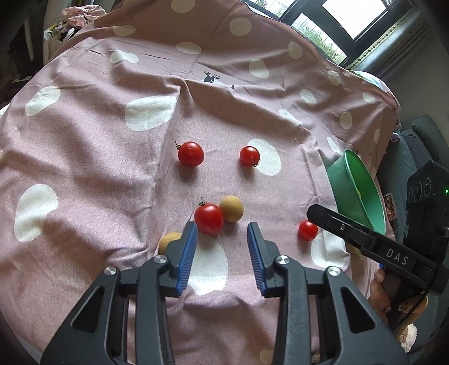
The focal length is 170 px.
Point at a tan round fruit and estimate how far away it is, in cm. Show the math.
Pixel: (231, 208)
Endpoints: (227, 196), (237, 221)
Span in the image = √((237 - 227)² + (221 - 196)²) = 27 px
True span ≈ 2.8 cm
Distance from the camera = focal length × true span / span in the image = 170 × 2.8 / 27 = 17.6 cm
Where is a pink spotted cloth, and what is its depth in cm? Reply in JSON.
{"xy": [84, 146], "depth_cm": 13.1}
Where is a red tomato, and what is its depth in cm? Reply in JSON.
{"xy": [209, 218], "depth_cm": 15.7}
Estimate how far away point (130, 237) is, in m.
0.112
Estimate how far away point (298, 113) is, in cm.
42.3
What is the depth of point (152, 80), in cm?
19.5
